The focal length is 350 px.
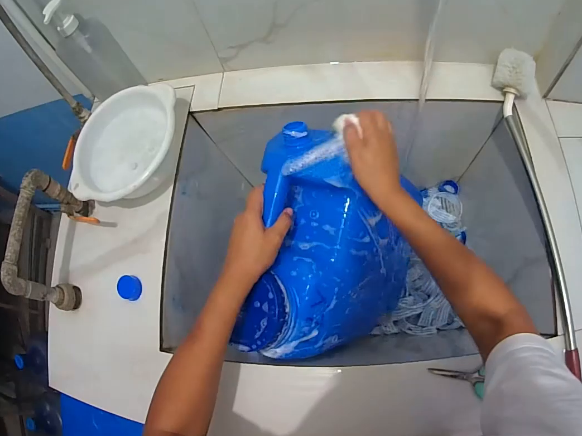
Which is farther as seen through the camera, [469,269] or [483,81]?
[483,81]

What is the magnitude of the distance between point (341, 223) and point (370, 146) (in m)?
0.113

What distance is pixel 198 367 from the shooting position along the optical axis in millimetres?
333

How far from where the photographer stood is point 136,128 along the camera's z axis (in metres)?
0.521

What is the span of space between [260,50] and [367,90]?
203 mm

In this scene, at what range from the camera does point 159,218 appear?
537 millimetres

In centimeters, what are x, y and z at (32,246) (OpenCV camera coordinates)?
(-149.7, 21.2, 156.3)

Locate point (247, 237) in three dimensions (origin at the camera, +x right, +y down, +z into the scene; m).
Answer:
(-0.052, 0.023, 0.410)

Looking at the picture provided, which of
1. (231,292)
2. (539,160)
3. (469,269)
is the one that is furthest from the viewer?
(539,160)

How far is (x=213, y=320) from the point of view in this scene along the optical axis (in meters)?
0.365

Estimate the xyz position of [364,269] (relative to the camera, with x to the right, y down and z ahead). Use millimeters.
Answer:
(106, 76, 491)

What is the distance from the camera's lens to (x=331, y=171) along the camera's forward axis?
0.429 meters

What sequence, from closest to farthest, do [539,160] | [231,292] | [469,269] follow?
[469,269] → [231,292] → [539,160]

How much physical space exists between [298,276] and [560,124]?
523mm

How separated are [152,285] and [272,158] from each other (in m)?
0.275

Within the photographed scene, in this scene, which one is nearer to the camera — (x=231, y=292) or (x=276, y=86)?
(x=231, y=292)

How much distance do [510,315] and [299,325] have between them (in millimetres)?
256

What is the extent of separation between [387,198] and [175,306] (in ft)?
1.237

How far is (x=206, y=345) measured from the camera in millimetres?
346

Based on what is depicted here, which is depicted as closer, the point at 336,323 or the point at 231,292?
the point at 231,292

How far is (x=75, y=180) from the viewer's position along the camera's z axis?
1.632 ft

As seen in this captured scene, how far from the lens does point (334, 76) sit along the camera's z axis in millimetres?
557

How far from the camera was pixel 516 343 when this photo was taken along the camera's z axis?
0.244m
